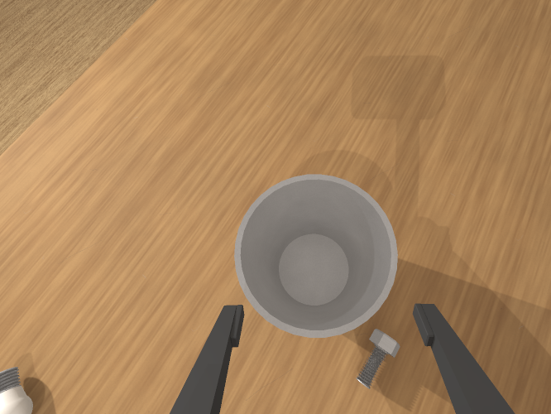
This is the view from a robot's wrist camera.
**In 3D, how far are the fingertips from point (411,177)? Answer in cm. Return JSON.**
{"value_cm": 15.3}

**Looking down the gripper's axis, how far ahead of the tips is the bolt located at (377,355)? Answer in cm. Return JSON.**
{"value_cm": 3.2}

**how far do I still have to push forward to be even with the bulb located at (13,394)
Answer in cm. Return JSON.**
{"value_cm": 1.8}

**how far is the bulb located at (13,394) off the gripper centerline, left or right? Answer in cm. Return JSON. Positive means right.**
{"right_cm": -18.4}

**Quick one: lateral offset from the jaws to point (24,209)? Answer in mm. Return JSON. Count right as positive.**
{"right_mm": -229}

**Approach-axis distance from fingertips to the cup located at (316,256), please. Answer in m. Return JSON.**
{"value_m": 0.085}

